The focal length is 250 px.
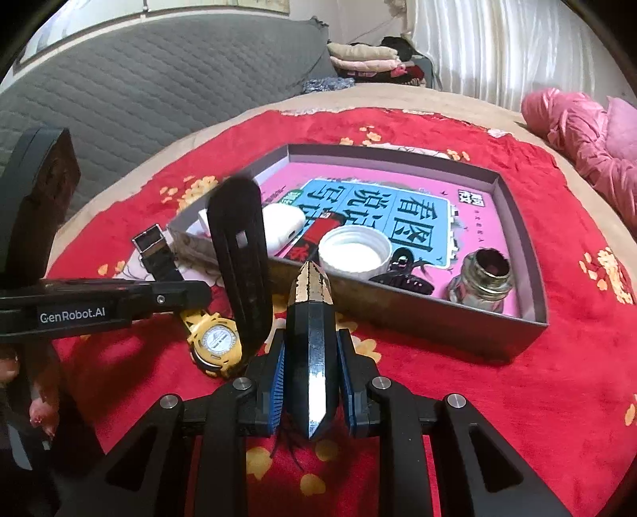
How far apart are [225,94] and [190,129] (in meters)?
0.232

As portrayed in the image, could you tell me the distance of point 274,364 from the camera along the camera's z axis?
9.0cm

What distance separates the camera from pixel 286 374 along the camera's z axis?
3.85 inches

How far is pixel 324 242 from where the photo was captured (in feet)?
0.570

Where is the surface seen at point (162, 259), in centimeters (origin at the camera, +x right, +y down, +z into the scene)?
(-10.3, -0.9, 14.4)

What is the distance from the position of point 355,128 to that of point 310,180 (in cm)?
19.4

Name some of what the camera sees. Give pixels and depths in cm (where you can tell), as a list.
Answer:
- long strap (239, 259)
- grey box (418, 310): 12.2 cm
- black faceted stick (311, 338): 10.1 cm
- black hair clip (402, 275): 14.5 cm
- grey padded headboard (139, 92)
- yellow watch (217, 338): 14.8 cm

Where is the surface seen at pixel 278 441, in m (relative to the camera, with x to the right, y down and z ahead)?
(-0.019, 0.089, 0.106)

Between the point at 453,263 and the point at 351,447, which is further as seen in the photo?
the point at 453,263

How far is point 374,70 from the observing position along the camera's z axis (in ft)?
4.161

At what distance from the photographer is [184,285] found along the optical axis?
14.1cm

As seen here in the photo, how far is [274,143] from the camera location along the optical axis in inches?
16.30

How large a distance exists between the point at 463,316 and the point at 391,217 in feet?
0.424

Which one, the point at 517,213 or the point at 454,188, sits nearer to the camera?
the point at 517,213

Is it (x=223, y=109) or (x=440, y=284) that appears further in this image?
(x=223, y=109)

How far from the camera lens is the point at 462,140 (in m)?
0.378

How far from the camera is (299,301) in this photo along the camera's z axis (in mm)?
114

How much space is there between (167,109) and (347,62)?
1.431m
